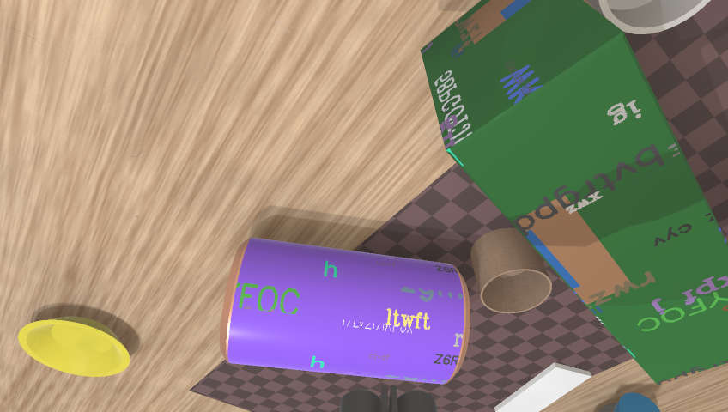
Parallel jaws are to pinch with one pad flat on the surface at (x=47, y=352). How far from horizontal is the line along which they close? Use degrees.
About 48°.

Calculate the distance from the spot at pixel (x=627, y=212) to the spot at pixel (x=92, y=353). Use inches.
About 14 inches.

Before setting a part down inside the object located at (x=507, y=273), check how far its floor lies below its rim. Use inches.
About 1 inch.

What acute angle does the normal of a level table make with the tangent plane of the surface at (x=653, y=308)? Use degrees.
About 90°.

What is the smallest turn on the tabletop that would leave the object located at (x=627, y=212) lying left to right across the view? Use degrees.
About 49°.

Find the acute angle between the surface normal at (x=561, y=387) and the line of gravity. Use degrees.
About 0°.

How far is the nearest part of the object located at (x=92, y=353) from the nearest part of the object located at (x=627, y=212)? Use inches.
About 11 inches.

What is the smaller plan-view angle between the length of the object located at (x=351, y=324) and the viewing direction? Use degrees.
About 79°.

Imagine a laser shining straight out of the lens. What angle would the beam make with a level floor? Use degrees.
About 50°.

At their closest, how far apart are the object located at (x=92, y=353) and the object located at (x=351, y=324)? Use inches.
About 4 inches.

